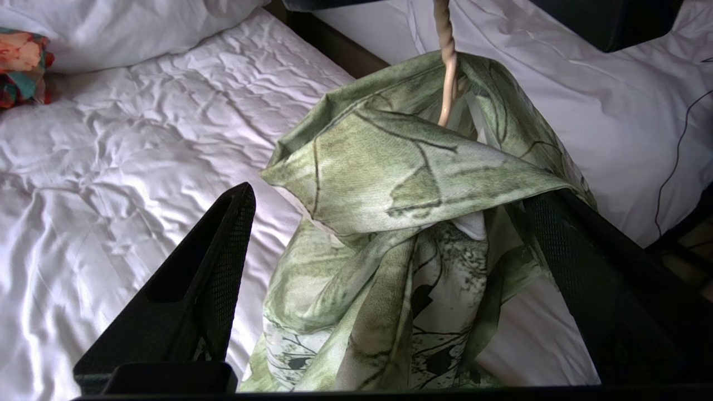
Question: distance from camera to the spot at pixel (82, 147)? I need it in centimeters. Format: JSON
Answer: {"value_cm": 62.1}

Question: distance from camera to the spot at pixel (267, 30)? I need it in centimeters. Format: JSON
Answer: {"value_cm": 100.8}

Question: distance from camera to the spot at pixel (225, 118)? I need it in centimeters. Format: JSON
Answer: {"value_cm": 72.5}

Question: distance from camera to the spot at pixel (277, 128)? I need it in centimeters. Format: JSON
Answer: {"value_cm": 72.5}

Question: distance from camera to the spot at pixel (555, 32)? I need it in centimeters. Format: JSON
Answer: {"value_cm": 107.9}

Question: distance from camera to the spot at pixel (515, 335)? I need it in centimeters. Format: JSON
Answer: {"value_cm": 49.1}

